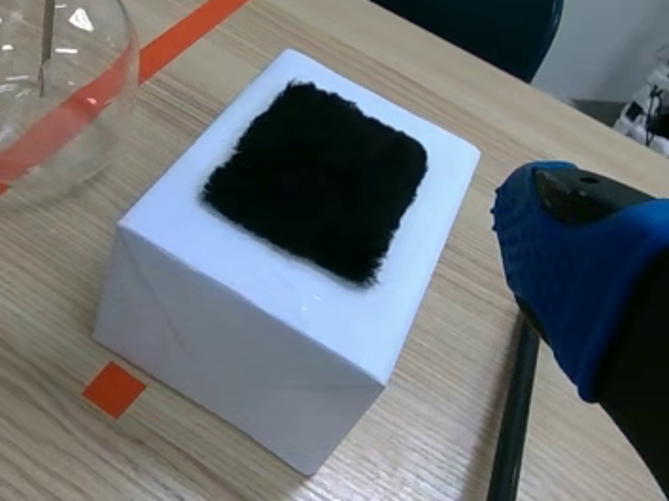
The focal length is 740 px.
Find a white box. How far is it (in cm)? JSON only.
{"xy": [280, 346], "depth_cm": 26.4}
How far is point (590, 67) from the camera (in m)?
1.734
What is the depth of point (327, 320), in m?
0.262
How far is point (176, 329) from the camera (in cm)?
28.4
